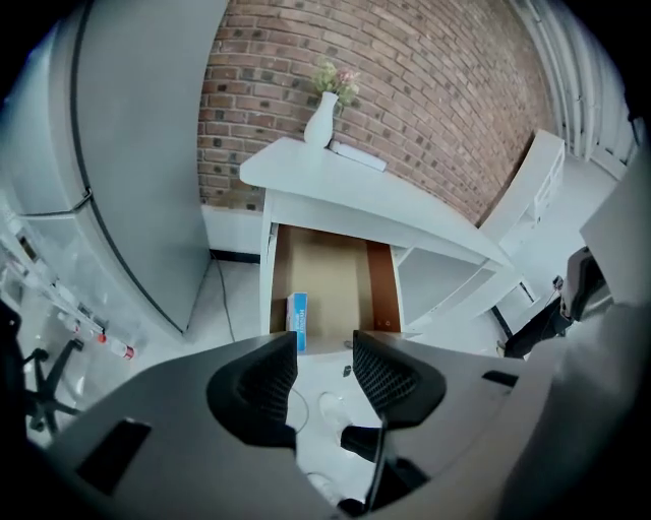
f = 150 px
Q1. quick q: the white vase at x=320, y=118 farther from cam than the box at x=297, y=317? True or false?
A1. true

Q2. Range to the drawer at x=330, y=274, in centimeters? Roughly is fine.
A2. ~42cm

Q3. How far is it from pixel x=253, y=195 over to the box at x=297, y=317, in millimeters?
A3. ~776mm

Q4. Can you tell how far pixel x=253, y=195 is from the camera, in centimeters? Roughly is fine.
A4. ~76cm

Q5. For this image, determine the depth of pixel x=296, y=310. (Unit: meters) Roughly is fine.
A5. ~0.23m

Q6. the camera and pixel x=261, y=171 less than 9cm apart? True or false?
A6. false

